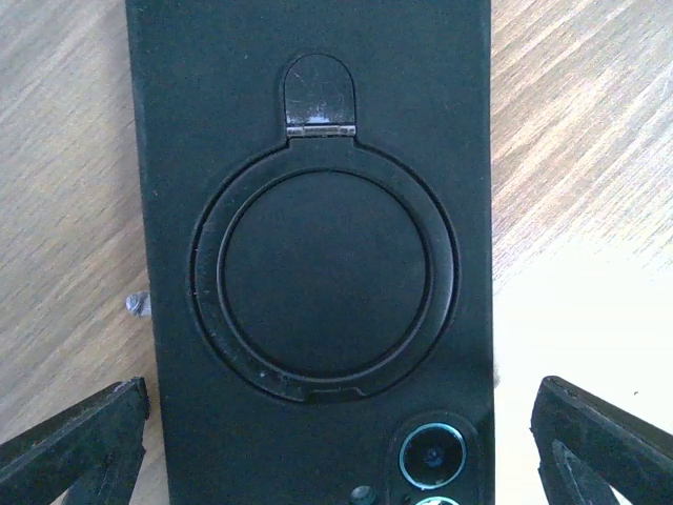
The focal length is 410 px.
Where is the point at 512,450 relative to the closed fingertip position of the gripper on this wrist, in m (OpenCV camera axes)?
(0.047, 0.017, 0.014)

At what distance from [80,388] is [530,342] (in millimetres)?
112

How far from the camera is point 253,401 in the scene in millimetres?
89

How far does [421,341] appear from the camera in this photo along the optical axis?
0.298ft

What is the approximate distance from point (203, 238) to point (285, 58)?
0.040 metres

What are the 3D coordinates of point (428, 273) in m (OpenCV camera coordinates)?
(0.020, 0.004, 0.090)

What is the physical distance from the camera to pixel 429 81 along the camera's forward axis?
0.283ft

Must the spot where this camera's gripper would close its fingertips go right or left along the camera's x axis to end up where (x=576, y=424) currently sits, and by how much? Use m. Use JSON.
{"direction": "right", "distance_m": 0.045}

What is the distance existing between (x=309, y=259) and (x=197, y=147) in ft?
0.105

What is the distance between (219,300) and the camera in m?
0.086

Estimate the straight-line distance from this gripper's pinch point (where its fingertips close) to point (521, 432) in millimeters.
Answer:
52

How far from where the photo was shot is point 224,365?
88 millimetres

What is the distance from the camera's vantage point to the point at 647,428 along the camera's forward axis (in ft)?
0.220

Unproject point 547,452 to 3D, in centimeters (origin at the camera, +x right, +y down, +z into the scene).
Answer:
(4.6, 4.2, 8.8)

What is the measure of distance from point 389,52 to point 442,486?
0.096 meters

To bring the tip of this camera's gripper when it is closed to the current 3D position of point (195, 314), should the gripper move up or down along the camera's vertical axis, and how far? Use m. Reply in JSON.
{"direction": "up", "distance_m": 0.022}

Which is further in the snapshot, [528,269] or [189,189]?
[528,269]

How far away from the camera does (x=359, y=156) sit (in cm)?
8.6

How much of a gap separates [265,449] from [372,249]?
0.163 ft

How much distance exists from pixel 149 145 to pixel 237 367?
4.9 centimetres

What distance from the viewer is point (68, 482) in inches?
2.73

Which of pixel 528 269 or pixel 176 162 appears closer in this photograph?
pixel 176 162

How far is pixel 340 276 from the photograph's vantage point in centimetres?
8.8

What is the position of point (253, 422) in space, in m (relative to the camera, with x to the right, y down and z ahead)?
(-0.018, 0.036, 0.089)
